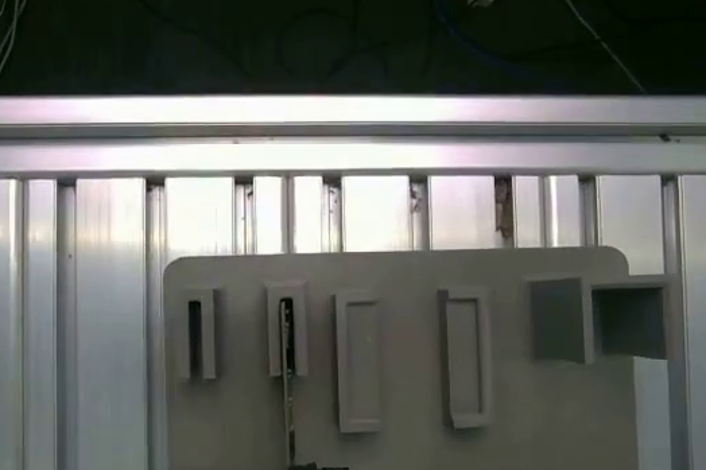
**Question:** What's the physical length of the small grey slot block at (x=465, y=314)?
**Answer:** 5.8 centimetres.

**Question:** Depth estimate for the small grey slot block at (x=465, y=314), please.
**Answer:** 22.6 centimetres.

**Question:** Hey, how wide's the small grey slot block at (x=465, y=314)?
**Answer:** 2.0 centimetres.

